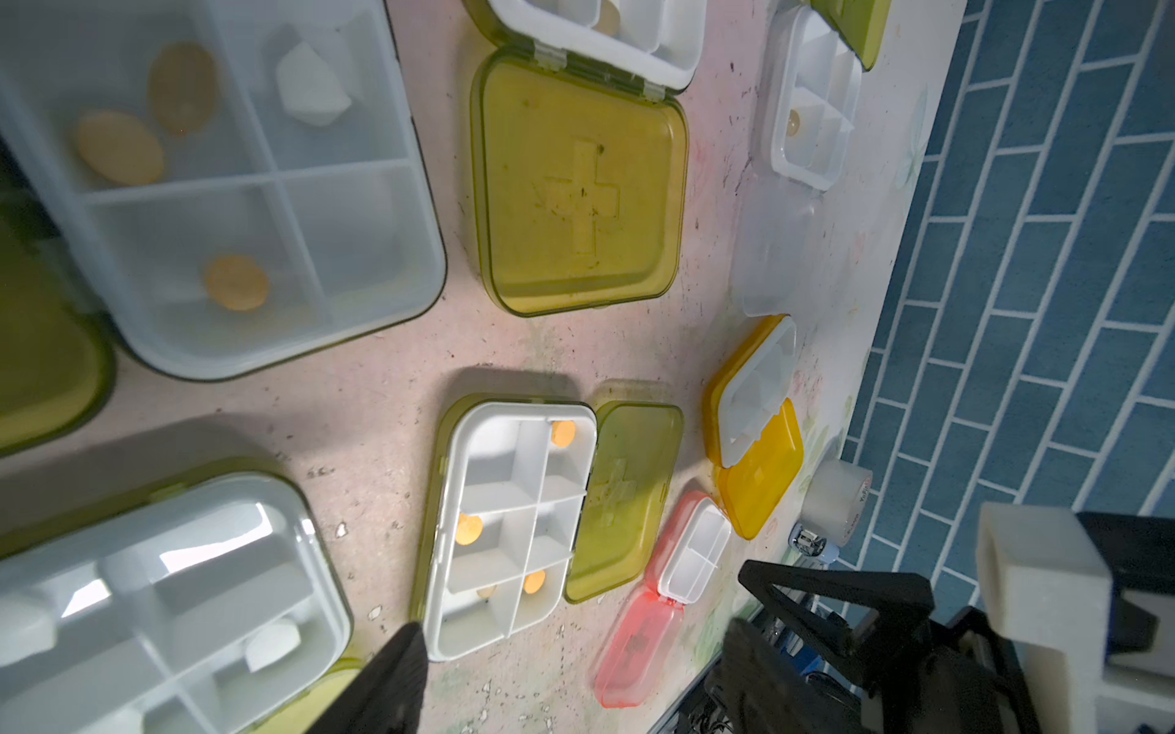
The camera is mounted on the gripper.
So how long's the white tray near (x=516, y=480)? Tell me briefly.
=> Best guess, 3.7 in.
